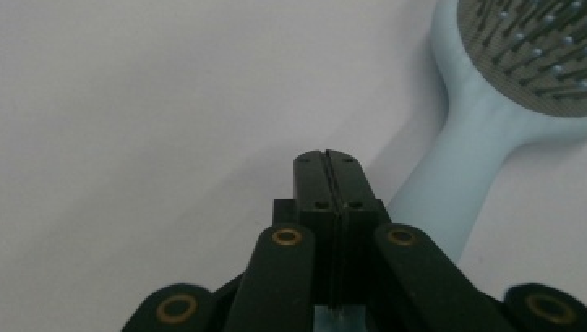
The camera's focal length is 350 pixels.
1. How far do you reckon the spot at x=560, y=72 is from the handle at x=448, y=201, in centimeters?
8.5 cm
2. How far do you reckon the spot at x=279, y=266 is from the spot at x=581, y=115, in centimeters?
15.2 cm
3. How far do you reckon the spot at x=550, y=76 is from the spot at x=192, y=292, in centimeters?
16.4 cm
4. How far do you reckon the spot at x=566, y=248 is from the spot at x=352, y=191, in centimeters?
13.1 cm
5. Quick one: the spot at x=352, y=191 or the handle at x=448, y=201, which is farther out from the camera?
the handle at x=448, y=201
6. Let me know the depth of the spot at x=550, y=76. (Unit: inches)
5.8 in
